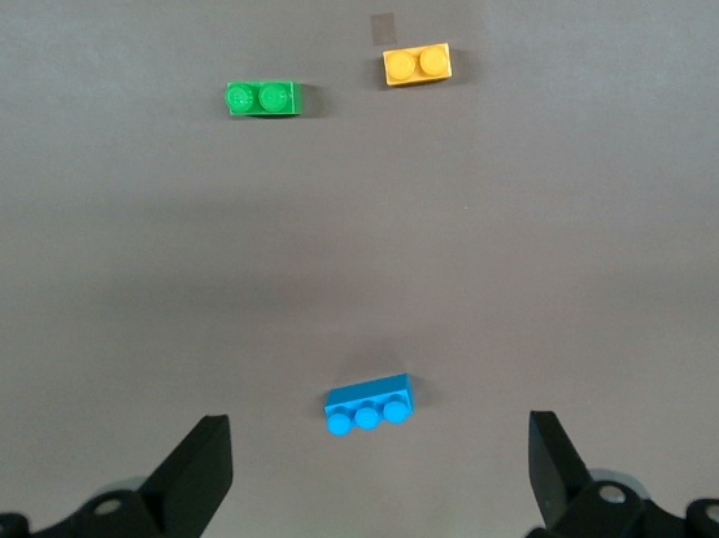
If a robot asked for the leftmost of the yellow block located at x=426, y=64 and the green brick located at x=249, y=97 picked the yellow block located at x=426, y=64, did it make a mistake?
yes
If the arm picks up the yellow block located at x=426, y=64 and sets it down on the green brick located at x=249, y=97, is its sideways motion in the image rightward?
no
